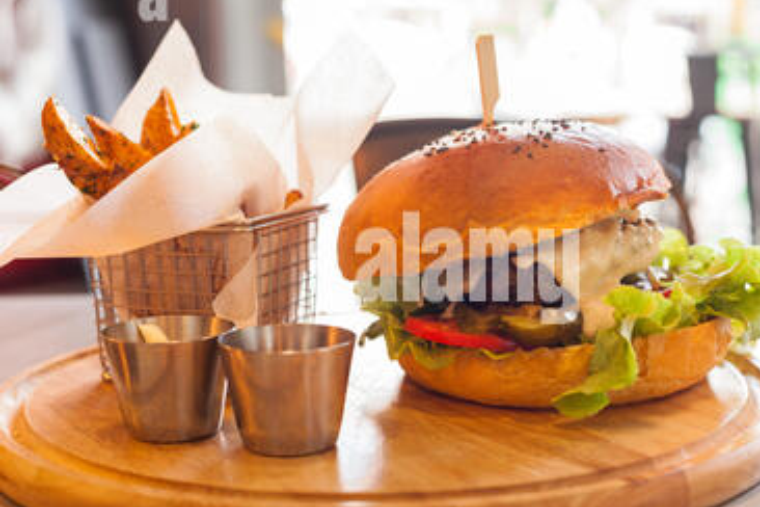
From the image, estimate how long the burger bottom bun at pixel (570, 368) really is. Tell me briefly.
Estimated 103 mm.
What would the burger top bun at pixel (497, 188) measure tip to tip? Tell me briefly.
around 108 mm
